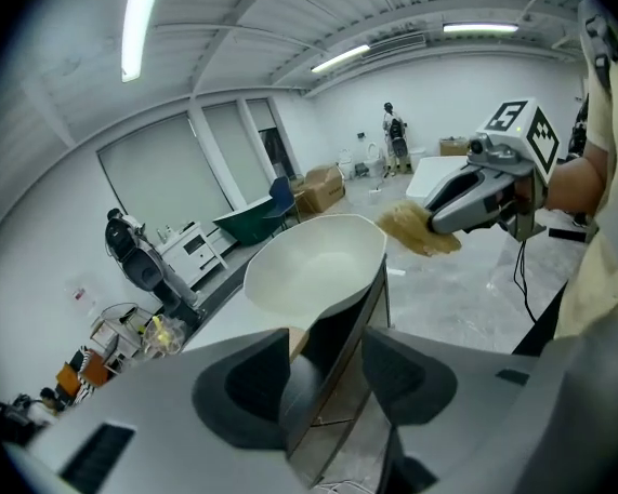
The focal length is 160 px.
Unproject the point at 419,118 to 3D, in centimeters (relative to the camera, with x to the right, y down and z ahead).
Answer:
(235.6, -286.8, 256.9)

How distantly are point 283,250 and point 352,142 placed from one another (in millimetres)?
4577

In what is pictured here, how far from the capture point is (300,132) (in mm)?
3600

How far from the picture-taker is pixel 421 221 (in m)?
0.144

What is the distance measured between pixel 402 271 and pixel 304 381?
3.883ft

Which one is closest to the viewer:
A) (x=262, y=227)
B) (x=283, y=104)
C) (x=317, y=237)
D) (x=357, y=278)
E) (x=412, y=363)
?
(x=412, y=363)

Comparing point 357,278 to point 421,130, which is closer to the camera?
point 357,278

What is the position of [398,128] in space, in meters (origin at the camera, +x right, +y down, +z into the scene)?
(1.557, -2.146, 2.284)

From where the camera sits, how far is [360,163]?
3.858 metres

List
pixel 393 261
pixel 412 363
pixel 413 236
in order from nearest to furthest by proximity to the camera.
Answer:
pixel 412 363
pixel 413 236
pixel 393 261

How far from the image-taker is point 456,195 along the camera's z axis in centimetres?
15.7

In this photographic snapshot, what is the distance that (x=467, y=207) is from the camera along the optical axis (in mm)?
116

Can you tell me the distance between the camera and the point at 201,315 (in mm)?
434

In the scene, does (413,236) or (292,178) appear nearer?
(413,236)

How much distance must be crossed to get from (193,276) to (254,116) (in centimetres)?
335.7

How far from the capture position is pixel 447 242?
0.488 feet

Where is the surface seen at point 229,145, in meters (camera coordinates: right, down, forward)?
(-1.513, -1.911, 2.672)

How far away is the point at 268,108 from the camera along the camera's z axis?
122.02 inches

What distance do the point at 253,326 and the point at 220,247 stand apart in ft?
8.798

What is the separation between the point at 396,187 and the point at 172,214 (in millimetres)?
3815

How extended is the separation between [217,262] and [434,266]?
2.657 metres

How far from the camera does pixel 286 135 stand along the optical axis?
339.3cm

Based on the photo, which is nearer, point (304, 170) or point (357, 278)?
point (357, 278)
